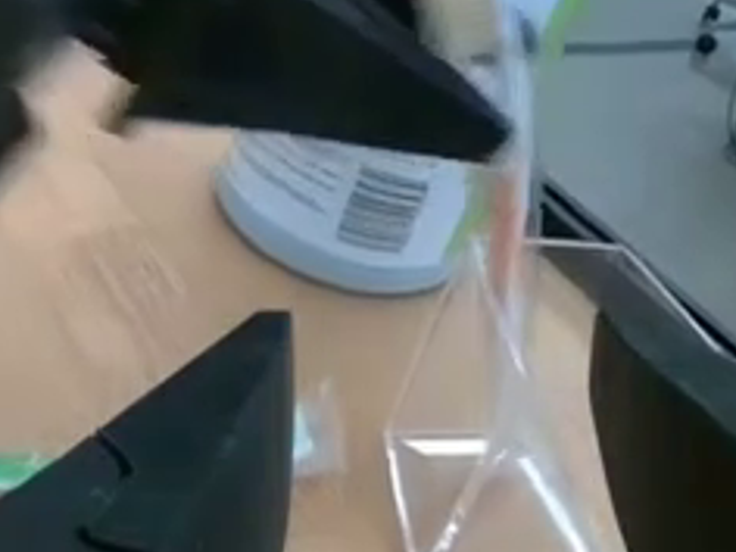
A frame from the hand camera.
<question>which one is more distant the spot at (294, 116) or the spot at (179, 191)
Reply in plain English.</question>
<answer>Farther: the spot at (179, 191)</answer>
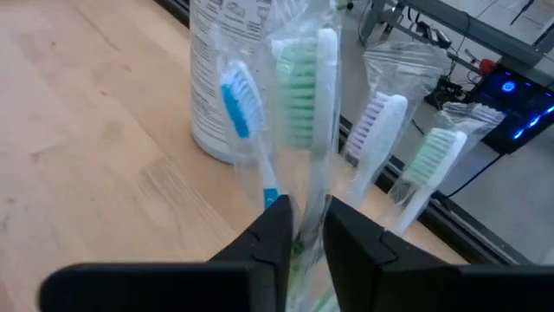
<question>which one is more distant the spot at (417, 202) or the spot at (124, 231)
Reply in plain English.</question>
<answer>Farther: the spot at (124, 231)</answer>
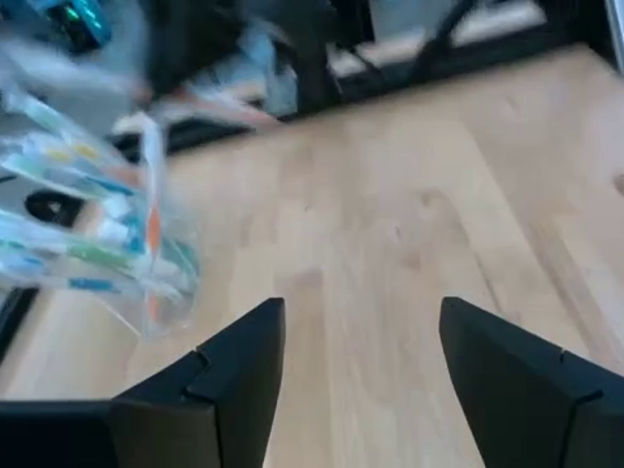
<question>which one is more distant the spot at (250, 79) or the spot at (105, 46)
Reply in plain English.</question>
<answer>Farther: the spot at (105, 46)</answer>
